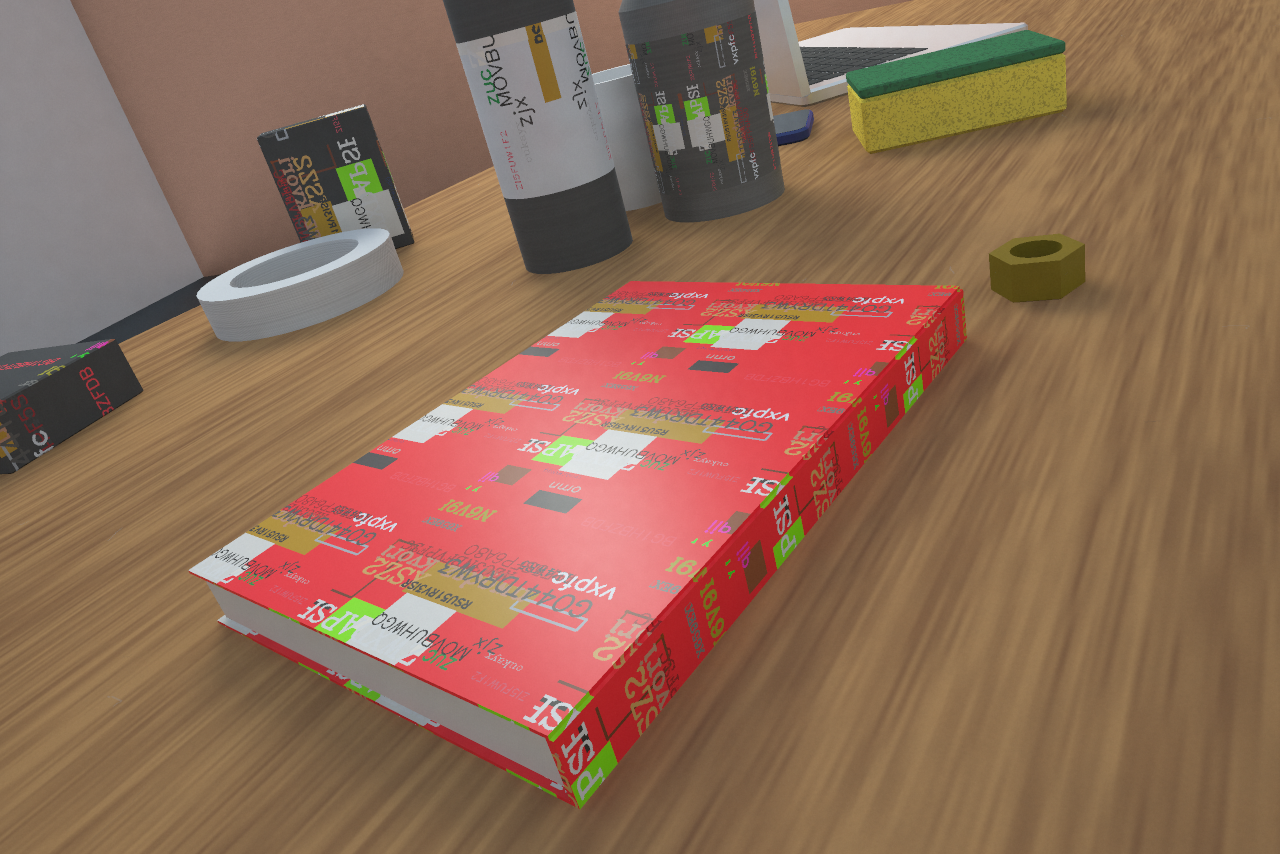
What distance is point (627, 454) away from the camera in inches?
9.20

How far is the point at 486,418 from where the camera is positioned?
276 millimetres

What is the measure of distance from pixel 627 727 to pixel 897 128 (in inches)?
17.25

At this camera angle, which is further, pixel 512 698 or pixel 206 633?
pixel 206 633

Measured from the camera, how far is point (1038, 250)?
0.309 meters

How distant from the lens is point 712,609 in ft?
0.613

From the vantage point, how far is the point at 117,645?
24.6 centimetres

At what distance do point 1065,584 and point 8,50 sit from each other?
435.0 cm

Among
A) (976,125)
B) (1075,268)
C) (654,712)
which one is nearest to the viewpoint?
(654,712)

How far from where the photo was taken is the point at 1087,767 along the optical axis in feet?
0.471

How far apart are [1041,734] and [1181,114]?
16.17 inches

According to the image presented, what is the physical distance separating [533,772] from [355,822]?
3.5cm

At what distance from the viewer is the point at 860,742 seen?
0.158 metres

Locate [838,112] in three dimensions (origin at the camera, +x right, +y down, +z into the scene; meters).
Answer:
(0.144, -0.228, 0.651)

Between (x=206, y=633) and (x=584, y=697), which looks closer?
(x=584, y=697)

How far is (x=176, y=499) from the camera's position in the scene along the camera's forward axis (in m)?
0.324

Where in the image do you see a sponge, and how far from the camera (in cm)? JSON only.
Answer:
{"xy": [957, 90], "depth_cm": 50.0}

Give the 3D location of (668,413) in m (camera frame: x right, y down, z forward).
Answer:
(0.008, -0.004, 0.249)
